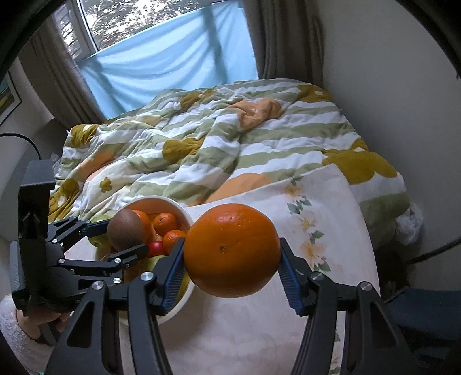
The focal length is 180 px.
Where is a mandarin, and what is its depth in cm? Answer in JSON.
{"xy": [232, 244], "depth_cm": 8.6}
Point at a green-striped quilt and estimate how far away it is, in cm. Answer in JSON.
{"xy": [186, 147], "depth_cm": 60.0}
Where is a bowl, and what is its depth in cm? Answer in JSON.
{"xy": [152, 204], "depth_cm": 26.5}
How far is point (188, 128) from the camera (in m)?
0.743
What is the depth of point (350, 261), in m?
0.180
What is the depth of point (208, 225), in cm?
9.5
